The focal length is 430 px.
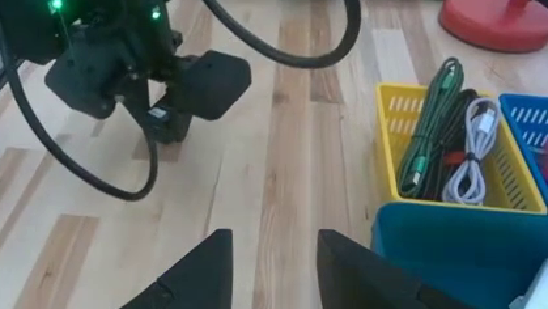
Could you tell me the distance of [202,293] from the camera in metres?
0.069

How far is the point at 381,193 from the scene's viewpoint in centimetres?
40.4

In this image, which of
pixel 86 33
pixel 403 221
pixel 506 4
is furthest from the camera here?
pixel 506 4

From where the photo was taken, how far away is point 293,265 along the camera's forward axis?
0.342 metres

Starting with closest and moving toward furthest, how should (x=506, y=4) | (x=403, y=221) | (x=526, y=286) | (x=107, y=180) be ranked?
(x=403, y=221)
(x=526, y=286)
(x=107, y=180)
(x=506, y=4)

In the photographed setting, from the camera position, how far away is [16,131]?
0.423 m

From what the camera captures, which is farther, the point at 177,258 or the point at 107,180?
the point at 107,180

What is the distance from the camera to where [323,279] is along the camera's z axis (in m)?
0.100

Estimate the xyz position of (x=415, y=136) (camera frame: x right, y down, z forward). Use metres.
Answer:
(0.124, -0.015, 0.391)

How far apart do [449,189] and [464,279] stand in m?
0.072

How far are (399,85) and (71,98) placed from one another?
30.0cm

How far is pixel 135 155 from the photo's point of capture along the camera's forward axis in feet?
1.355

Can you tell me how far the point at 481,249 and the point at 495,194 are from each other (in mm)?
69

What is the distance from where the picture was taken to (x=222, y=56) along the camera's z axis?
0.341 meters

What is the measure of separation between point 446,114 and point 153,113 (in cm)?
26.6

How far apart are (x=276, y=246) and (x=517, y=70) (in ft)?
1.385

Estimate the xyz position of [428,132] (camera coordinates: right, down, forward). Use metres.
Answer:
(0.133, -0.018, 0.387)

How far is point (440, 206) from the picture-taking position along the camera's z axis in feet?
1.014

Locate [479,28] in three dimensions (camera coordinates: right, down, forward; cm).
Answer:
(27.2, -16.8, 60.2)

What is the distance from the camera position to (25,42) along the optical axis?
0.817 ft

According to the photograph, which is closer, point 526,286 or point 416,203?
point 416,203

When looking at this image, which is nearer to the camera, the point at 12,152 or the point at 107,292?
the point at 107,292

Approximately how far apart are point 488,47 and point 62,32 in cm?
55.2
